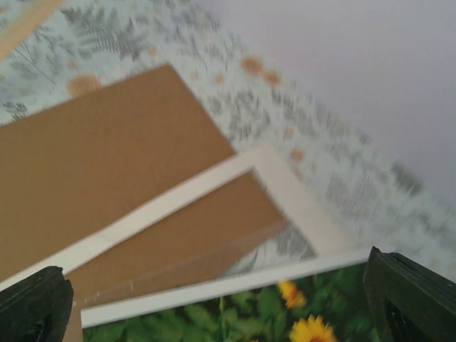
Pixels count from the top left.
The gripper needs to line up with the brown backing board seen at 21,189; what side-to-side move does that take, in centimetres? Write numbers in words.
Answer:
left by twenty-three centimetres
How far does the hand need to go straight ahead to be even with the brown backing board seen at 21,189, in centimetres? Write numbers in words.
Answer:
twenty-four centimetres
